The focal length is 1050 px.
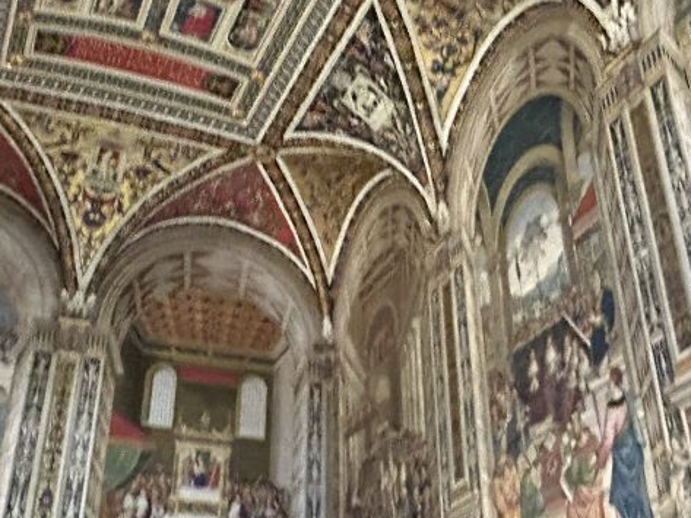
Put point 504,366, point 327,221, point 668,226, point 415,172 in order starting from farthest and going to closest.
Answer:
point 327,221
point 415,172
point 504,366
point 668,226

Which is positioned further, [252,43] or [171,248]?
[171,248]

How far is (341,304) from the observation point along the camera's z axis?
579 inches

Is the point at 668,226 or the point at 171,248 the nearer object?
the point at 668,226

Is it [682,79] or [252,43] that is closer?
[682,79]

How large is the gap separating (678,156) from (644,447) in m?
2.28

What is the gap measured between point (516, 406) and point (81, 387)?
6.17 m

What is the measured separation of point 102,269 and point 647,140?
816 cm

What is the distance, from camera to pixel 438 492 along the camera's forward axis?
36.7 feet

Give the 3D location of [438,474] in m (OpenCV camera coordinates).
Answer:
(0.99, 2.25, 11.26)

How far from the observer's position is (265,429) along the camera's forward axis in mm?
14944

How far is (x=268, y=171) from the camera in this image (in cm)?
1424

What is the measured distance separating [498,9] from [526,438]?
4420 mm

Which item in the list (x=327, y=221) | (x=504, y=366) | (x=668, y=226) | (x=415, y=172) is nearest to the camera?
(x=668, y=226)

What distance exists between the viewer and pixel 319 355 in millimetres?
14662

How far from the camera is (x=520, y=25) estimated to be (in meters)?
10.8

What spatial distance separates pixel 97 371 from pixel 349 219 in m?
3.90

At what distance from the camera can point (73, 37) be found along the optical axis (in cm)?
1211

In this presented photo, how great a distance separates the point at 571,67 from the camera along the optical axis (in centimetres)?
1017

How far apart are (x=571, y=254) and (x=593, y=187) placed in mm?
661

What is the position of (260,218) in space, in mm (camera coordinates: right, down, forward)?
(-1199, -593, 14887)

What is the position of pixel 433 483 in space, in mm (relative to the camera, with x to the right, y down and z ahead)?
(935, 2366, 11386)

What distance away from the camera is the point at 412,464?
472 inches
